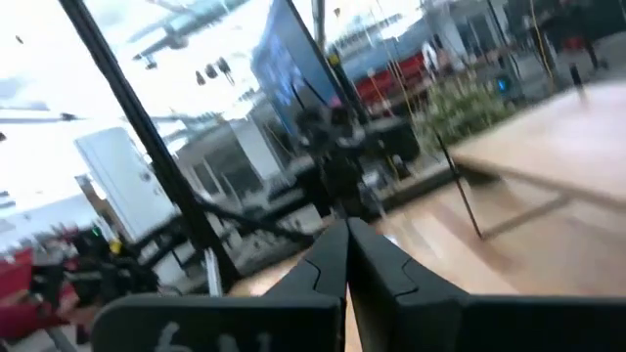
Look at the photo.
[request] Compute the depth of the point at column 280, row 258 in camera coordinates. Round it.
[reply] 81 cm
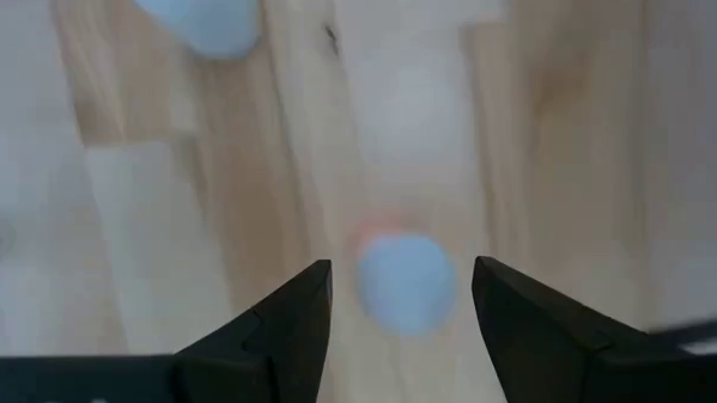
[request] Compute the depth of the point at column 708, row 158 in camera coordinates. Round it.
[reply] 17 cm
